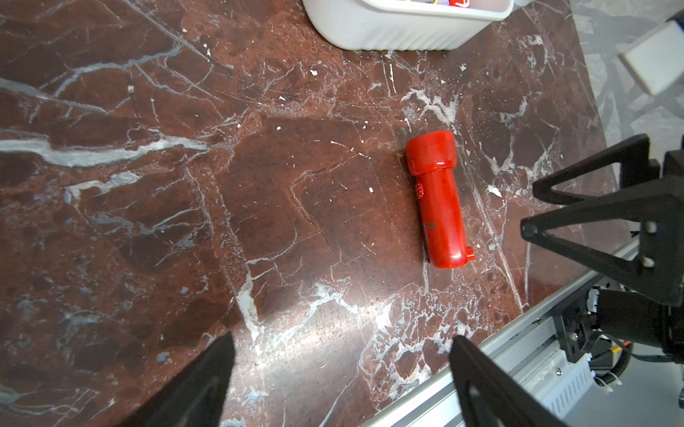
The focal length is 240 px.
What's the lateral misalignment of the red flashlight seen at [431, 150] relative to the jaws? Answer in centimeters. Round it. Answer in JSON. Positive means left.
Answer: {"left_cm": -8}
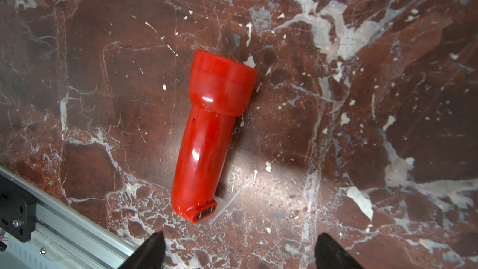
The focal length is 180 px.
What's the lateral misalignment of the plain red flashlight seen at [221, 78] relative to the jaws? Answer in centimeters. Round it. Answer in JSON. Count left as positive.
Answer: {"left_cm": 1}
